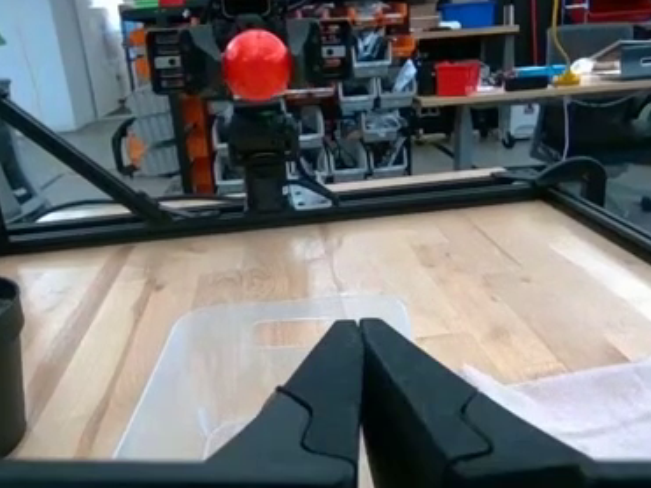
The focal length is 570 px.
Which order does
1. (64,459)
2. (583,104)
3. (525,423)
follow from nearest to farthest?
(525,423) < (64,459) < (583,104)

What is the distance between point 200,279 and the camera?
60.0 centimetres

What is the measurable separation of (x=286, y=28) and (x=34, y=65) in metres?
4.969

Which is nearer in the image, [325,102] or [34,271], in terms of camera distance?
[34,271]

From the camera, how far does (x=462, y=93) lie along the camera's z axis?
2.405m

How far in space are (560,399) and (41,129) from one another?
631mm

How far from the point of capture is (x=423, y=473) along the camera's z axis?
2.59 inches

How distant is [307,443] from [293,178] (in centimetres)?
74.0

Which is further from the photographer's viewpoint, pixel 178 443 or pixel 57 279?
pixel 57 279

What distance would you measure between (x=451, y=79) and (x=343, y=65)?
200.1cm

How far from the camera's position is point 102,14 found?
480.2 cm

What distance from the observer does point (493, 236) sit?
658mm

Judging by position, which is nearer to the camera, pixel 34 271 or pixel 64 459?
pixel 64 459

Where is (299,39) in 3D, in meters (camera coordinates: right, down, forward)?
(-0.023, -0.174, 0.481)

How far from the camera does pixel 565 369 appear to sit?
405 millimetres

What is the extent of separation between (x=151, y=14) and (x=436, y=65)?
1295mm

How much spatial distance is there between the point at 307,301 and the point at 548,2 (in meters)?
3.793

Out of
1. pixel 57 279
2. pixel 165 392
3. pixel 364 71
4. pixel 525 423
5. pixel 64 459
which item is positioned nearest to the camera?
pixel 525 423

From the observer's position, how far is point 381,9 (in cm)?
218.3

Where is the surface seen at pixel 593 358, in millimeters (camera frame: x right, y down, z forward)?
(193, 83, 417)

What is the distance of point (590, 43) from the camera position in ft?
9.065

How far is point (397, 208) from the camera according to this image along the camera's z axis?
0.754 m

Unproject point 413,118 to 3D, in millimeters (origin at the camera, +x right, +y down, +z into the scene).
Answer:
(352, -510, 2323)
